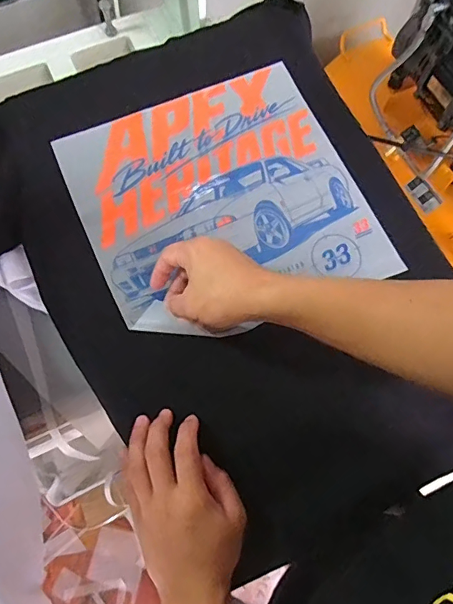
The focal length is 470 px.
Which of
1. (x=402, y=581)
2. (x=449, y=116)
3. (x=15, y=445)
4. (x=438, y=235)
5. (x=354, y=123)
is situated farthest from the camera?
(x=438, y=235)

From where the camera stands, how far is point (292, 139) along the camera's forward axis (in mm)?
557

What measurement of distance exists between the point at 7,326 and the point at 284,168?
0.379m

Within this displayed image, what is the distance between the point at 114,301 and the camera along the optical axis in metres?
0.495

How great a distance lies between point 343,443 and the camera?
0.485 meters

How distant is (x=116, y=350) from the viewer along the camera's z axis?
19.17 inches

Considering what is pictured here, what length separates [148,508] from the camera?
40.6 cm

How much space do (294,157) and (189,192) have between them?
130 mm

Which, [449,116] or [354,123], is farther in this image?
[449,116]

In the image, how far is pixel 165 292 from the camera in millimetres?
486

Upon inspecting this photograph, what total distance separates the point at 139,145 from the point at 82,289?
186 millimetres

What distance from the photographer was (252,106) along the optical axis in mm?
574

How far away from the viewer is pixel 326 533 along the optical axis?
18.67 inches

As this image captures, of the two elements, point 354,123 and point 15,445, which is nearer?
point 15,445

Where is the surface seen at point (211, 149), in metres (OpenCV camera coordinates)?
(-0.018, -0.182, 0.559)

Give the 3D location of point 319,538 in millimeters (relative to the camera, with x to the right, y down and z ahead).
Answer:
(95, 239, 474)

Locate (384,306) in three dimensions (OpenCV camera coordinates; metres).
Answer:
(0.118, 0.003, 0.348)

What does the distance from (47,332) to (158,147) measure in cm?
26.0

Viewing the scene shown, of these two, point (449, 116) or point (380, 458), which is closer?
point (380, 458)

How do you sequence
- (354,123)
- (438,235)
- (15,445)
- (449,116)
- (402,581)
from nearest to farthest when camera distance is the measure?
(402,581) < (15,445) < (354,123) < (449,116) < (438,235)

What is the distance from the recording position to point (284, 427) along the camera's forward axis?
0.495 meters

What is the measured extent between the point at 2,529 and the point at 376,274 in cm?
45.2

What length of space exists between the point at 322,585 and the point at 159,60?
654 millimetres
